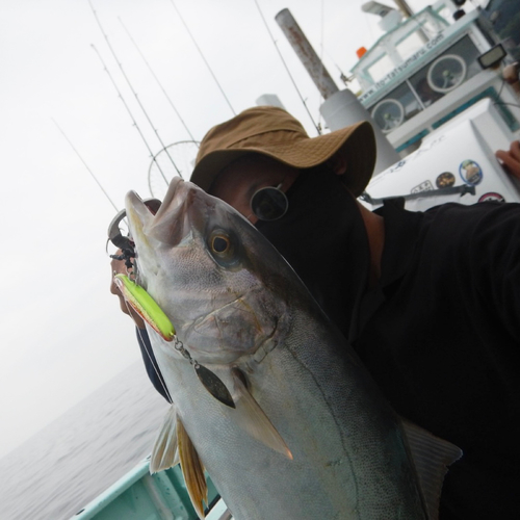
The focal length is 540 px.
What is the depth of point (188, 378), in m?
0.59
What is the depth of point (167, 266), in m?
0.58
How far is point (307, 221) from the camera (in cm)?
79.5
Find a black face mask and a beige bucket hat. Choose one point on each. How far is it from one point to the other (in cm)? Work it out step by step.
Black face mask: pixel (325, 241), depth ≈ 77.3 cm
Beige bucket hat: pixel (284, 146), depth ≈ 83.0 cm
Gap across the image ≈ 15.9 cm
Depth gap = 83.0 − 77.3 = 5.7 cm
Distance = √(gap across the image² + depth gap²) = √(15.9² + 5.7²) = 16.9 cm
